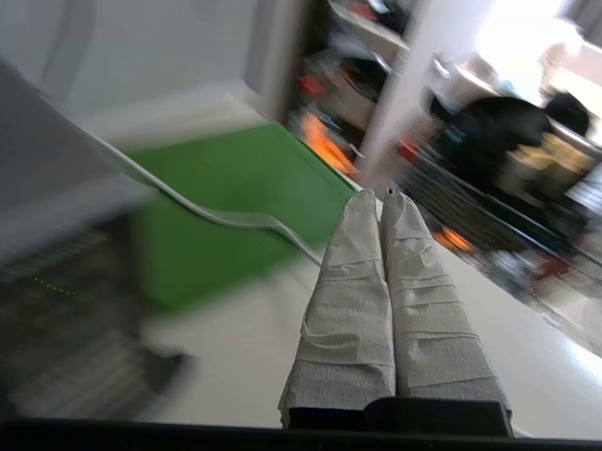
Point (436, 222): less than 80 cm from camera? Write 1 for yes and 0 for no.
0
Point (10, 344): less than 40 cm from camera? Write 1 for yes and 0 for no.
1
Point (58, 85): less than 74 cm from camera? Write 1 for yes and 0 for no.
1
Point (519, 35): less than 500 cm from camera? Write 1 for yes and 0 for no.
1
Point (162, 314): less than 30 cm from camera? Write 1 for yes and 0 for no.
0
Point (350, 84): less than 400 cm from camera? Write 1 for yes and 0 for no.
1
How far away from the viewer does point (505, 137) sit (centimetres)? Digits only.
98.9
